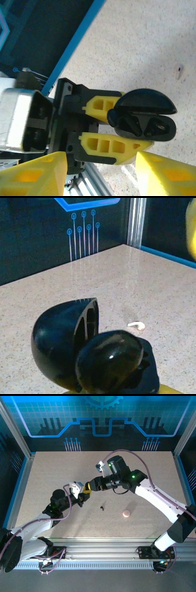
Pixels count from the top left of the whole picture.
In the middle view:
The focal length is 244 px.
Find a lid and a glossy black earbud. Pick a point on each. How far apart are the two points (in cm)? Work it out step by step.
Lid: pixel (60, 339), depth ≈ 6.5 cm
Glossy black earbud: pixel (108, 358), depth ≈ 5.2 cm
Offset in the image plane ≈ 1.4 cm
Depth offset = 6.5 - 5.2 = 1.3 cm
Distance = √(offset in the image plane² + depth offset²) = √(1.4² + 1.3²) = 1.9 cm
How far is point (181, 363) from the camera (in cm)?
39.7
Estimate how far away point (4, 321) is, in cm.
46.3
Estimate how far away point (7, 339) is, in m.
0.420
